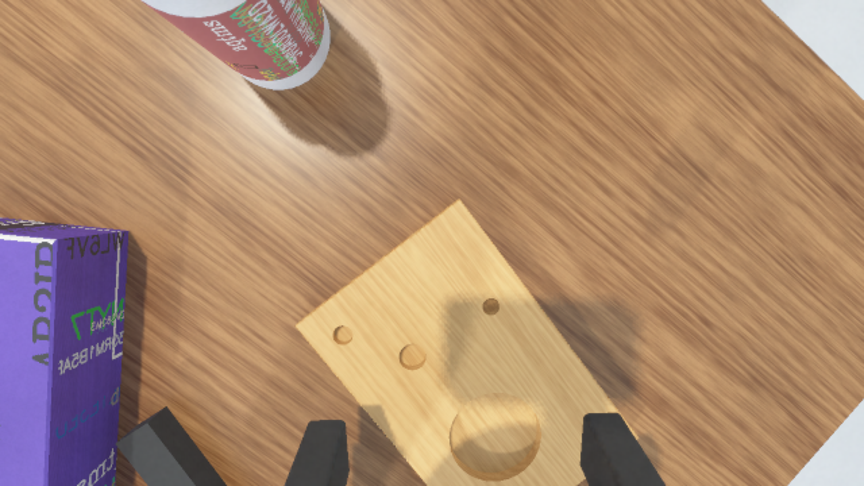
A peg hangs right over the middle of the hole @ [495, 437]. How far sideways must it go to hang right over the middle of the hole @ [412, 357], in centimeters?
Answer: 5.1
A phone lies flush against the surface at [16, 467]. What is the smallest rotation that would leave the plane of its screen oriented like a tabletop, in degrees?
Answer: 0
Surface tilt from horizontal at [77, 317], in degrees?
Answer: 90
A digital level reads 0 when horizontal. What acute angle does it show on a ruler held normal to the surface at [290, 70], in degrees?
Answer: 0
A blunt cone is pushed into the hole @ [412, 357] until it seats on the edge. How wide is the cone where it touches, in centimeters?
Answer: 1.1
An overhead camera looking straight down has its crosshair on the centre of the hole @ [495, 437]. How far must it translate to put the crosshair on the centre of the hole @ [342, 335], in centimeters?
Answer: 7.9
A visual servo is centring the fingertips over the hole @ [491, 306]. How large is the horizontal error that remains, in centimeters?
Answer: 4.0
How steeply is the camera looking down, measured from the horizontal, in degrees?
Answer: 84
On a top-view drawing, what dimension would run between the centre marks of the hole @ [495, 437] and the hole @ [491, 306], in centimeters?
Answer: 5.7
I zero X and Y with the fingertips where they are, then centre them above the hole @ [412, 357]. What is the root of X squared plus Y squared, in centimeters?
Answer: 2.3
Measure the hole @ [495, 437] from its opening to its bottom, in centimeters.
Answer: 0.7
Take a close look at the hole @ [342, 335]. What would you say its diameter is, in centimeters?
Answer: 0.8
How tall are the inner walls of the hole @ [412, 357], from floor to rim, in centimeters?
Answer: 0.6
